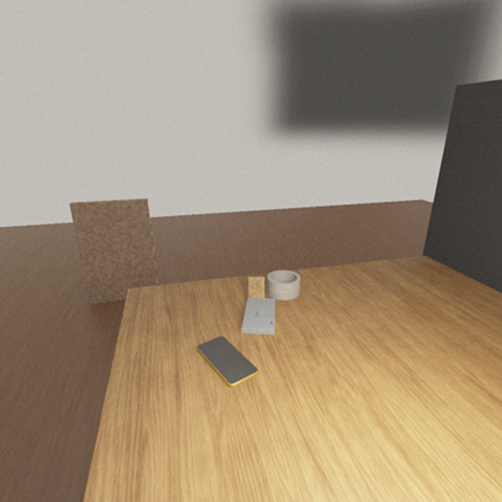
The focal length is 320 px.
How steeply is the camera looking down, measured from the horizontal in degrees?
21
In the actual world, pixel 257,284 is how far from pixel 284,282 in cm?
10
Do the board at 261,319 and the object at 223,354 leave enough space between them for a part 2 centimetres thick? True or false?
True.
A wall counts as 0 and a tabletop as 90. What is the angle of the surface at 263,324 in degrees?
88
